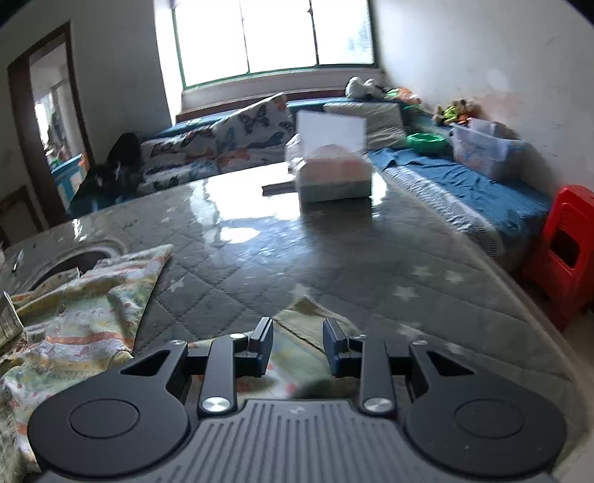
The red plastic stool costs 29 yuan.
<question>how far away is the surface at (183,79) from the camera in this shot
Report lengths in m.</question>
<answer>2.21</answer>
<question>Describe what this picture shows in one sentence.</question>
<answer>A black gripper is held in front of a table with a quilted grey cover in a lived-in room with a window, cushions and a red stool.</answer>
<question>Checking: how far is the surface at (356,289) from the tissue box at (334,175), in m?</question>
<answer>0.21</answer>
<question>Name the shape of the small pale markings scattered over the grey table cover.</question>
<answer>Stars</answer>
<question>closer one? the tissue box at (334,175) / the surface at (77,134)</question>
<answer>tissue box at (334,175)</answer>
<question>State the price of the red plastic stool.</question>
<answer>29 yuan</answer>
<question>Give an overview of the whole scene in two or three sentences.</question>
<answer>A table with a shiny grey cover fills the middle of a bright room, with a tissue box and patterned cloths on it. Behind it, seating with cushions and blue fabric runs below a window, with a clear plastic tub and toys to the right. A red plastic stool stands at the right edge, and a two-fingered black gripper is in the foreground.</answer>
